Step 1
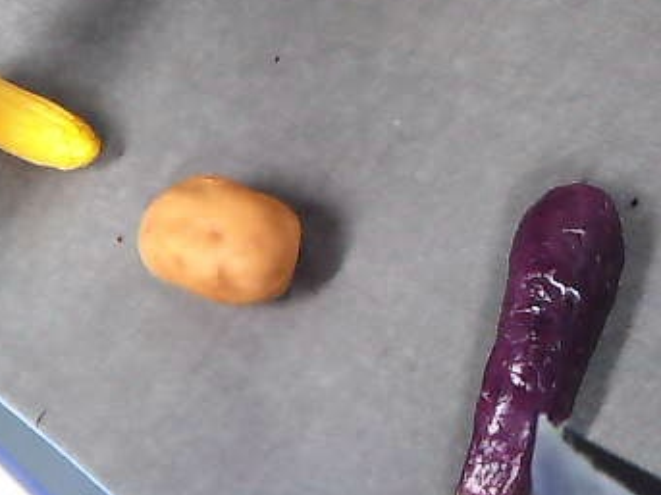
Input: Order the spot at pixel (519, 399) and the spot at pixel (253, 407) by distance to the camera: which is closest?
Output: The spot at pixel (519, 399).
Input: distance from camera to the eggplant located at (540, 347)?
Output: 359 mm.
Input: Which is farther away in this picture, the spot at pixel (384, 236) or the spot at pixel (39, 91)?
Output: The spot at pixel (39, 91).
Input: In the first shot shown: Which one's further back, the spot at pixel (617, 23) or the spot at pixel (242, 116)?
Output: The spot at pixel (242, 116).
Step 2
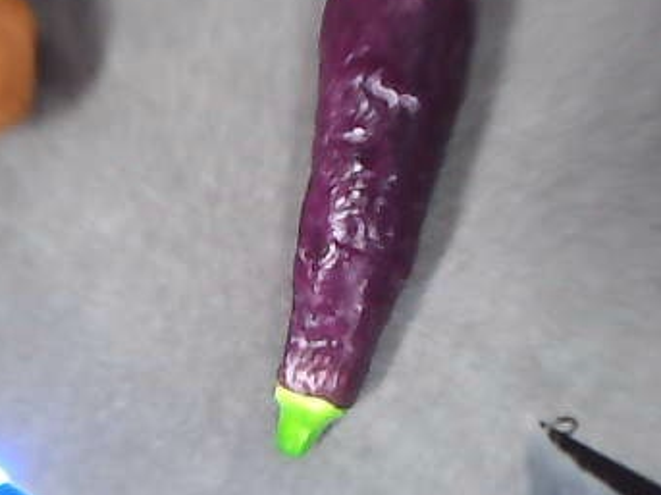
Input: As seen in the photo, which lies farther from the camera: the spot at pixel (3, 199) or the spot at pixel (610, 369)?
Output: The spot at pixel (3, 199).
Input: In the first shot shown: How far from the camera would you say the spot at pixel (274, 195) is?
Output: 475 mm.
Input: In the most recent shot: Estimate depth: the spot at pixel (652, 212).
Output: 267 mm.
